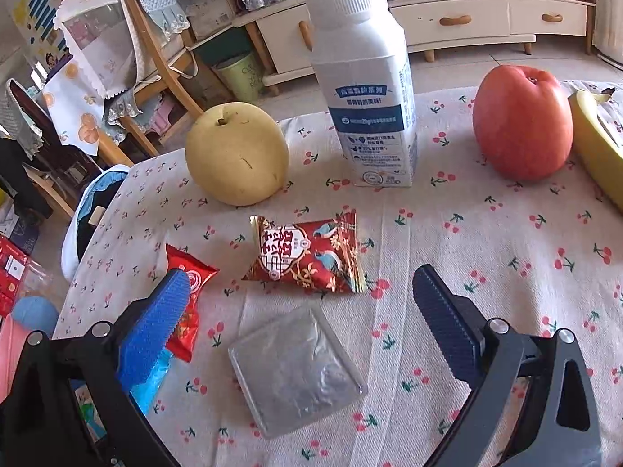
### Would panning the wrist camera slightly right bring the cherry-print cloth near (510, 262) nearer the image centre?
yes

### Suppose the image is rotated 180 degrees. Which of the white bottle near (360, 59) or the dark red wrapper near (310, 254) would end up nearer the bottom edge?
the white bottle

